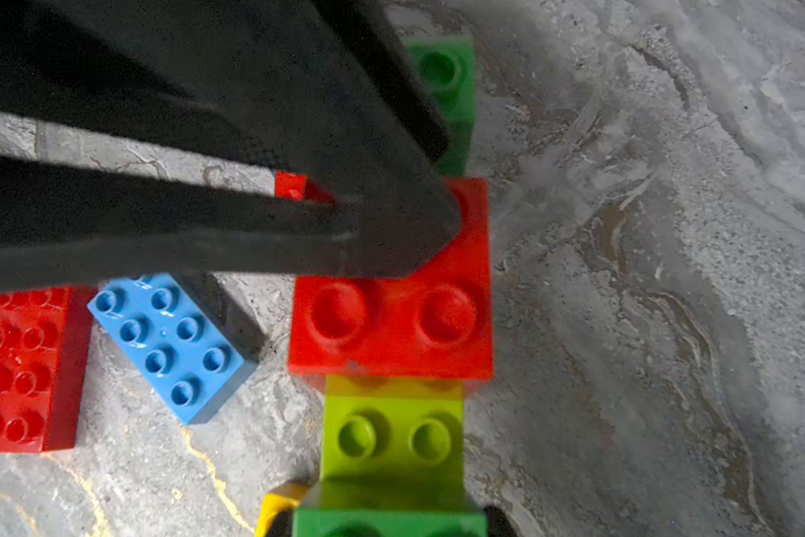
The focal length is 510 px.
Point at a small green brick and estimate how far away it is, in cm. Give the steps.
Position in the image: (443, 54)
Edges: (436, 36), (467, 156)
Span in the image = sqrt((467 - 436)**2 + (156 - 36)**2) = 124 px
True span ~ 2.4 cm
Depth = focal length * true span / span in the image = 510 * 2.4 / 124 = 9.9 cm
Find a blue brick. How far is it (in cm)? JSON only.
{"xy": [172, 341], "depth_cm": 20.1}
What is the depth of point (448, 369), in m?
0.079
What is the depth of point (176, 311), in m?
0.203
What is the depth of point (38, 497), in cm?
20.7
